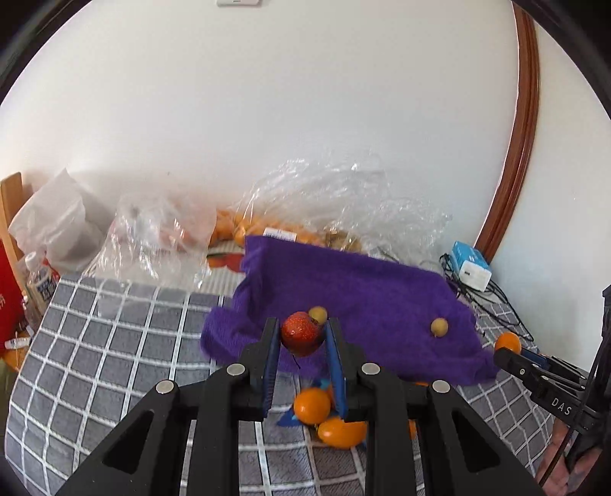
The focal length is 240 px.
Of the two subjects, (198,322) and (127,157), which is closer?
(198,322)

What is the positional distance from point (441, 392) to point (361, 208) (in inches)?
16.65

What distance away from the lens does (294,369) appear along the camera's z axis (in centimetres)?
21.2

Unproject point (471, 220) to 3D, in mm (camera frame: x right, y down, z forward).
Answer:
(501, -132, 553)

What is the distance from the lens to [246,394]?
69 millimetres

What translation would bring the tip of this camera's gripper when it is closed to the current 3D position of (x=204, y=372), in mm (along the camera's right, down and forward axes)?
(-91, 67, 61)

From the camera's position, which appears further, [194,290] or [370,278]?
[370,278]

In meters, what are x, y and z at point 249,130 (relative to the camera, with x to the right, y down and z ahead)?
(-0.097, -0.252, 0.382)

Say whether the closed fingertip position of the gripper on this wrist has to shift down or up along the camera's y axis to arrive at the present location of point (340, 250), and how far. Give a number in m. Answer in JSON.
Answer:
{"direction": "up", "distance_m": 0.058}

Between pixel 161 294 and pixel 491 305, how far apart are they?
633 mm

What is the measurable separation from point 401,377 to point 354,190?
0.346m

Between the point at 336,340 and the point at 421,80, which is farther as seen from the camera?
the point at 421,80

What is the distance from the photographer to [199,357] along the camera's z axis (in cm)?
20.5

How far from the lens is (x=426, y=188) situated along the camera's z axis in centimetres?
48.8

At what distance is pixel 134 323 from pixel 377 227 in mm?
435

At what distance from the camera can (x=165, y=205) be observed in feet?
1.013

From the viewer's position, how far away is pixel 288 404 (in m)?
0.190

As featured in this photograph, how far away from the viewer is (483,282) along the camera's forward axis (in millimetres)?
438

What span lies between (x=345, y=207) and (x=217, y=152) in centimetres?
27.2

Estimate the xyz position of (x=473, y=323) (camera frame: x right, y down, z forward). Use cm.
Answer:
(27.4, 9.3, 29.4)

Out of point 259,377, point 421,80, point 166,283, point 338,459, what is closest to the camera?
point 259,377

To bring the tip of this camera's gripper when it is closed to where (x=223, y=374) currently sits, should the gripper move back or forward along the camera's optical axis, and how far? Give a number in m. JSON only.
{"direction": "back", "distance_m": 0.058}

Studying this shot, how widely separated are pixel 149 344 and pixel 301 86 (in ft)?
1.539

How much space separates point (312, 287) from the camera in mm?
338

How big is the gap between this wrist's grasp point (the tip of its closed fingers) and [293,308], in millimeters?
165

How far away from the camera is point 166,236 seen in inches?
11.47

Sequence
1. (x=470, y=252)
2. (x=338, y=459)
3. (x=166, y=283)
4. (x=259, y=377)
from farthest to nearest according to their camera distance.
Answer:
1. (x=470, y=252)
2. (x=166, y=283)
3. (x=338, y=459)
4. (x=259, y=377)
